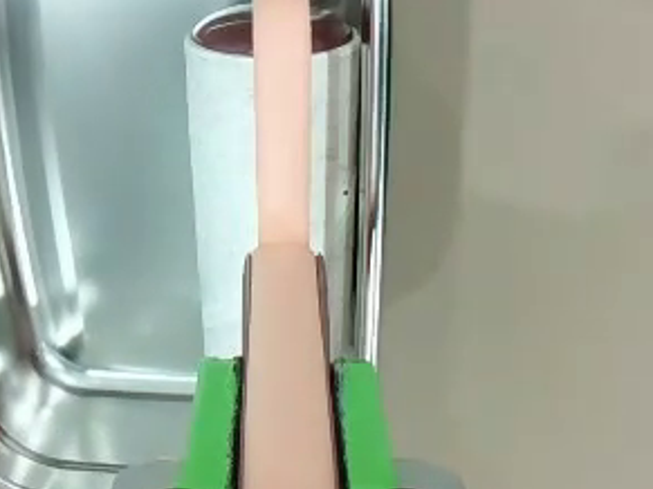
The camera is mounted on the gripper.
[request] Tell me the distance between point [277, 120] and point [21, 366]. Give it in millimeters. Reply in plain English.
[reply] Approximately 156 mm.
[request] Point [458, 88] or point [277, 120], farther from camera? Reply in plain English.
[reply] I'd go with point [458, 88].
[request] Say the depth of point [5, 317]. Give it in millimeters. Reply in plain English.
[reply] About 254 mm.
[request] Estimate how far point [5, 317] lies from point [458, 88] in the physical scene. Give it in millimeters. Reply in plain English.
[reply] Estimated: 162 mm.
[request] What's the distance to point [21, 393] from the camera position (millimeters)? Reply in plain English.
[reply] Roughly 257 mm from the viewpoint.
